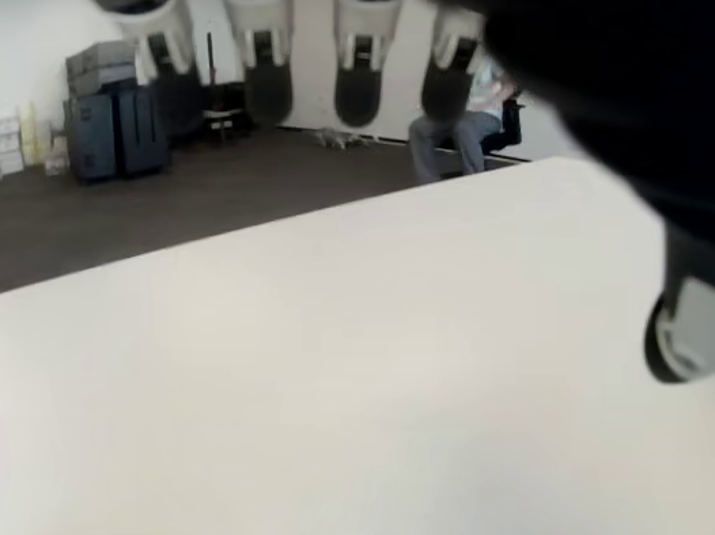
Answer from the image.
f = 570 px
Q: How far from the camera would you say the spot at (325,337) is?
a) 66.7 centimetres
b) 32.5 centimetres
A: b)
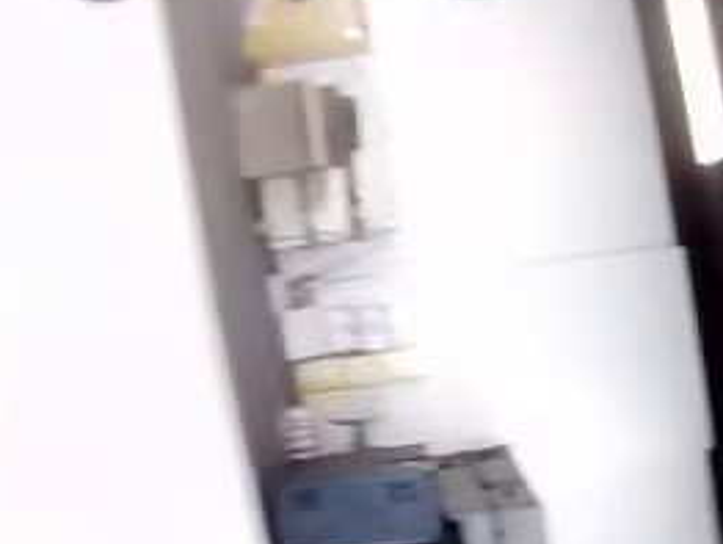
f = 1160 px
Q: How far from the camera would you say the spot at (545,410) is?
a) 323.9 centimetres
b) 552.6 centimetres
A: b)
